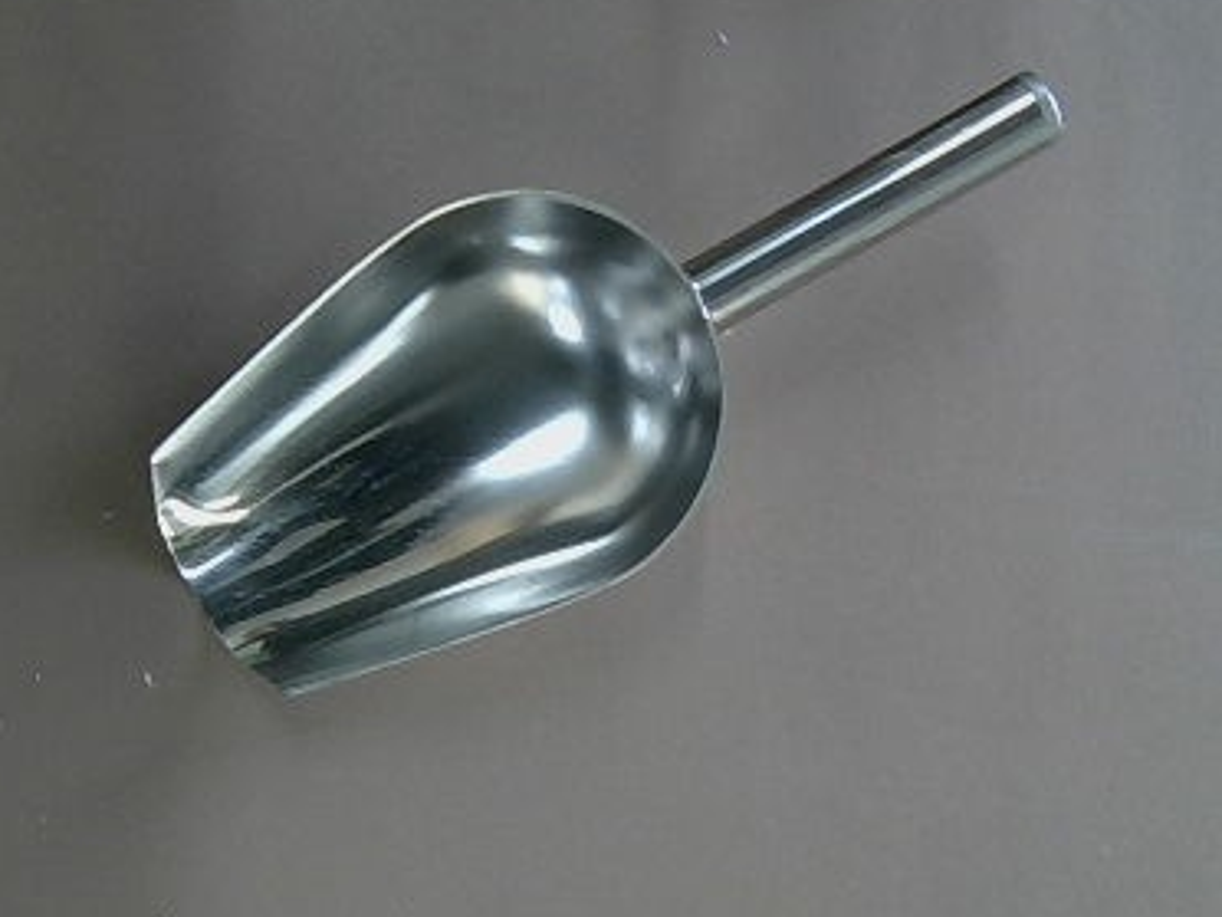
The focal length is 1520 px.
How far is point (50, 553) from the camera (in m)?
0.387
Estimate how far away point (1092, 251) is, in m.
0.411
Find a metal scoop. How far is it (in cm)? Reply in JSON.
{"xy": [477, 432], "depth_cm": 36.7}
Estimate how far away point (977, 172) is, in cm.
35.5
